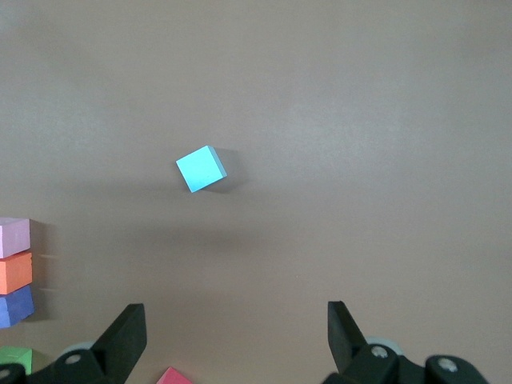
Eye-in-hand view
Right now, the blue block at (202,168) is 368 mm from the gripper tips.
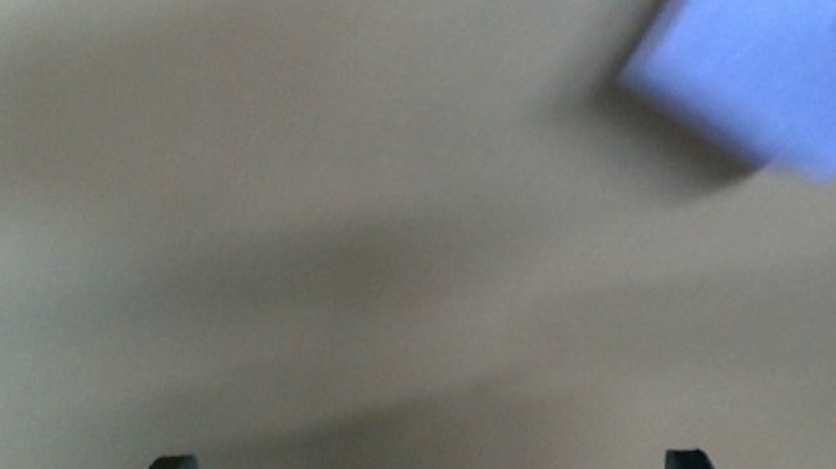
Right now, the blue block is 146 mm from the gripper tips.
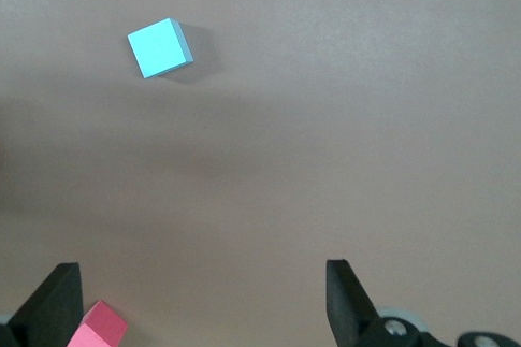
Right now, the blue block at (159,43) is 397 mm from the gripper tips.
